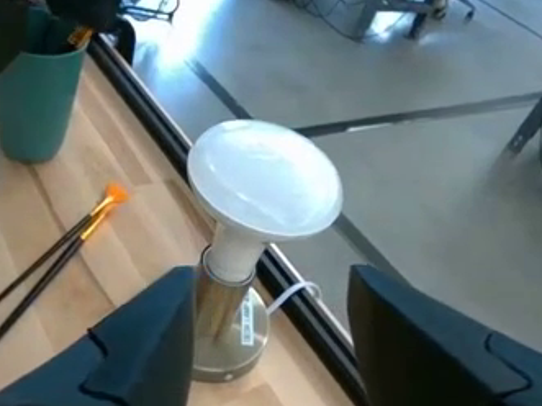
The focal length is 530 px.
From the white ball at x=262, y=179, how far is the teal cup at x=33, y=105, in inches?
Approximately 10.1in.
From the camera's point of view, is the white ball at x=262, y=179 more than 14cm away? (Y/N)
Y
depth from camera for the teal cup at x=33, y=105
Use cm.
44.5cm or so.
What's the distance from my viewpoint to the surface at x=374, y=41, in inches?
137.7in from the camera.
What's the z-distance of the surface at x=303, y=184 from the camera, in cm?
The camera is 30.7cm from the surface at x=303, y=184.
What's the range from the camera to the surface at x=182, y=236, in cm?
Roughly 48.5cm from the viewpoint.
